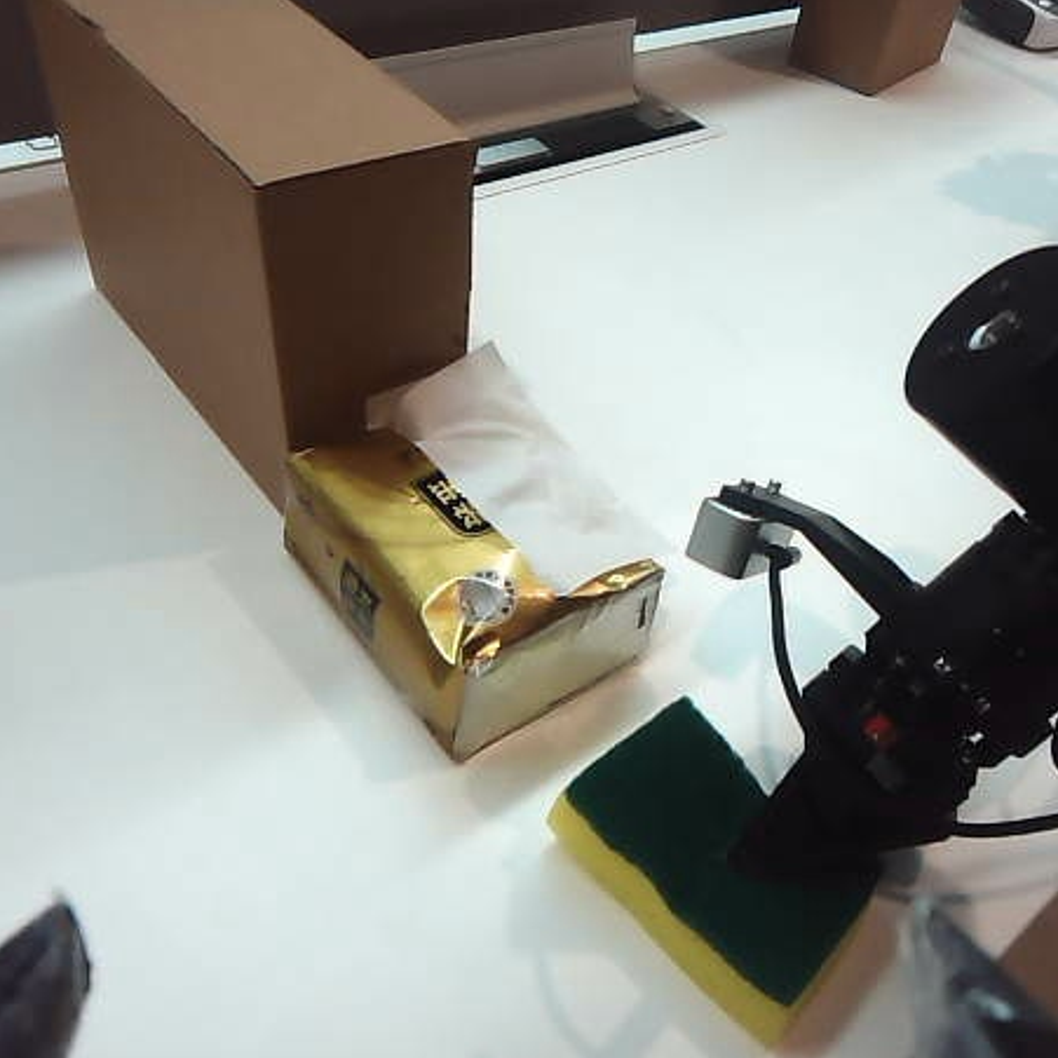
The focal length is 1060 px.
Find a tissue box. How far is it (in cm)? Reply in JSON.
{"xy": [444, 599], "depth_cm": 39.3}
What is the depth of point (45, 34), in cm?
49.0
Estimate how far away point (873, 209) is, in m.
0.824
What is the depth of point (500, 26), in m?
0.855
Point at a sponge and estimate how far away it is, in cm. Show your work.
Pixel: (653, 819)
Opposite edges: (602, 757), (825, 966)
Size in pixels = √((825 − 602)² + (966 − 757)²) = 306 px
Actual size ≈ 10.1 cm
Distance from the camera = focal length × actual size ÷ size in pixels = 1060 × 10.1 ÷ 306 = 35.0 cm
